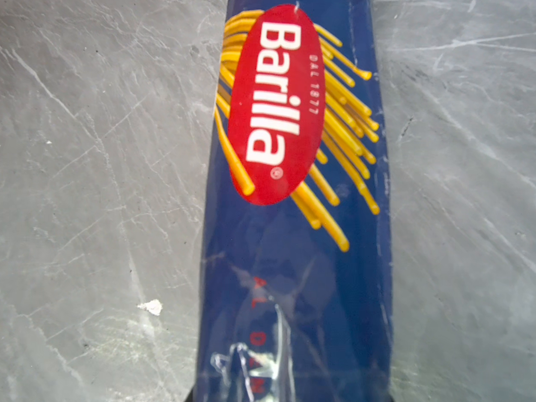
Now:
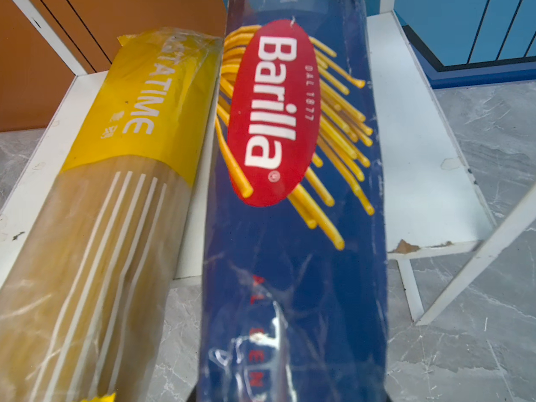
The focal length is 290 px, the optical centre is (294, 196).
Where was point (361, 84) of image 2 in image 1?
moved
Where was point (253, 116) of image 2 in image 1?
moved
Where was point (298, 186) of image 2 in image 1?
moved
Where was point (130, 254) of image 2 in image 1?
out of view
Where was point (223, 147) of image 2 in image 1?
moved
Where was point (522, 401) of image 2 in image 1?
out of view
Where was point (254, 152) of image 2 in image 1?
moved
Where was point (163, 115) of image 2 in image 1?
out of view
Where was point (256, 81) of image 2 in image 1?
moved
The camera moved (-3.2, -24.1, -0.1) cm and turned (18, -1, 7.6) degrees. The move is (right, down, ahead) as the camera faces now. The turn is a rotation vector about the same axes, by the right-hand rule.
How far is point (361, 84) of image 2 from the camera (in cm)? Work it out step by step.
Match in image 1: it moved, so can't triangulate
Estimated depth ~ 10.0 cm
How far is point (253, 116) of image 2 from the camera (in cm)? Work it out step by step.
Match in image 1: it moved, so can't triangulate
Estimated depth ~ 9.0 cm
